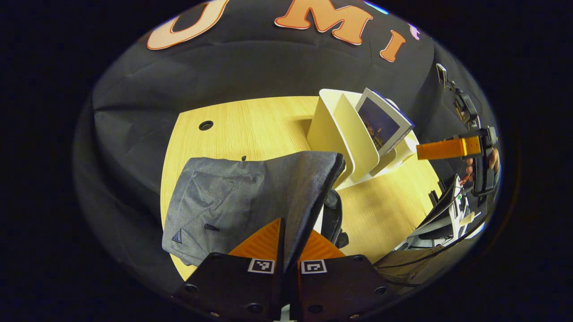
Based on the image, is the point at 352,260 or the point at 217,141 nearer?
the point at 352,260

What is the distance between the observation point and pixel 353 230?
33.0 centimetres

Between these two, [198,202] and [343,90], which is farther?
[343,90]

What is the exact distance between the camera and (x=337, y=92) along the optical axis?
349 mm

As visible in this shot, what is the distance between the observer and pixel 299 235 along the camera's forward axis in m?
0.095

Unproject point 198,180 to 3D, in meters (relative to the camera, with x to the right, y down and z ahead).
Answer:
(-0.217, 0.048, 0.309)

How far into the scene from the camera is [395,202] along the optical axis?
1.269ft

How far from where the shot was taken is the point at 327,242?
9.4cm

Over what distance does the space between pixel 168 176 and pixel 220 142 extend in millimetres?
220

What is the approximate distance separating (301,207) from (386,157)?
1.255 ft

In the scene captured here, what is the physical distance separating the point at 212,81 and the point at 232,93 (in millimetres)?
112

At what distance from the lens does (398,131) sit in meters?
0.253

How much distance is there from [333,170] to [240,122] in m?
0.471

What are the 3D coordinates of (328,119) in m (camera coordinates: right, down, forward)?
(0.103, -0.122, 0.321)

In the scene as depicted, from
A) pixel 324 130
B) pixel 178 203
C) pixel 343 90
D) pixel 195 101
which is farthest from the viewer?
pixel 343 90

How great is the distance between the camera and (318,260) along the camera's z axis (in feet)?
0.214

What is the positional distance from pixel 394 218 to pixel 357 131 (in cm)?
36.1

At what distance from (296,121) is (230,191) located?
382 mm

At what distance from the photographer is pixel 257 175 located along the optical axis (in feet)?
1.119

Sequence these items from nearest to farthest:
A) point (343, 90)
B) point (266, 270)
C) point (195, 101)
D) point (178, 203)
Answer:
1. point (266, 270)
2. point (178, 203)
3. point (195, 101)
4. point (343, 90)

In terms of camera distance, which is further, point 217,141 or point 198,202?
point 217,141

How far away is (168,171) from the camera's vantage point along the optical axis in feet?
1.152

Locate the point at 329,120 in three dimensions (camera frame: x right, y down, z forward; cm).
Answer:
(10.5, -11.9, 31.7)
